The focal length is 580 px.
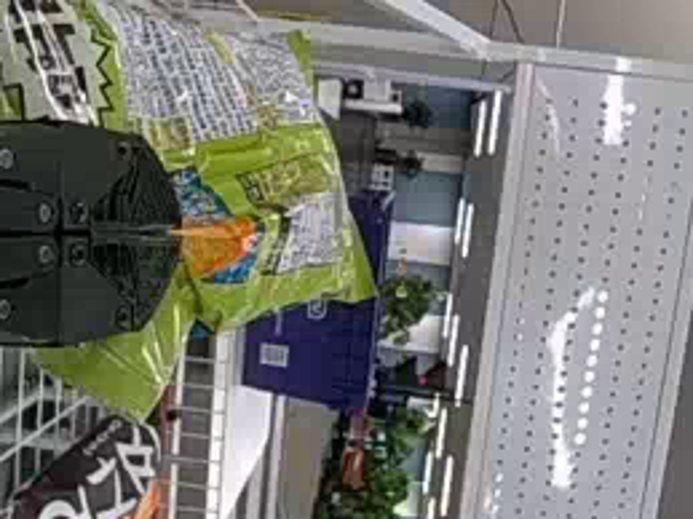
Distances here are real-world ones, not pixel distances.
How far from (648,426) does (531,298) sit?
0.19 m

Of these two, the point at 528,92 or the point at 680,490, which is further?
the point at 680,490

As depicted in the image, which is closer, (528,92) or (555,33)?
(528,92)

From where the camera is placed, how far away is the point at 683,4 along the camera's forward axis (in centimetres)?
197.7

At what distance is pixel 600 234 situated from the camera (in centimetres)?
53.1

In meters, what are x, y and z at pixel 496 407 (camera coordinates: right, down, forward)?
(0.147, 0.145, 0.566)

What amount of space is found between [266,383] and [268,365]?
0.05 meters

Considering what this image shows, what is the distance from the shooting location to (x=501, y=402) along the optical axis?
566mm

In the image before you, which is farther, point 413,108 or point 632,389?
point 413,108

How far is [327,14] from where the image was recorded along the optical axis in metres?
2.16

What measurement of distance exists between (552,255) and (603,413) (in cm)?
17.1

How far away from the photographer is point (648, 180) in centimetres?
51.9

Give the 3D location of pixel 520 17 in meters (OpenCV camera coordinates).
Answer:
(0.641, -0.893, 2.060)

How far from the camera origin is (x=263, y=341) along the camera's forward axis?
4.884ft

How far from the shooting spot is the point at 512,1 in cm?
205.3

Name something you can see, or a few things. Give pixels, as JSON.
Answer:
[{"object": "green snack bag", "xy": [268, 183]}]

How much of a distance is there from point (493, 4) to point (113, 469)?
6.784 ft

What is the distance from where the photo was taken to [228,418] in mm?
1546
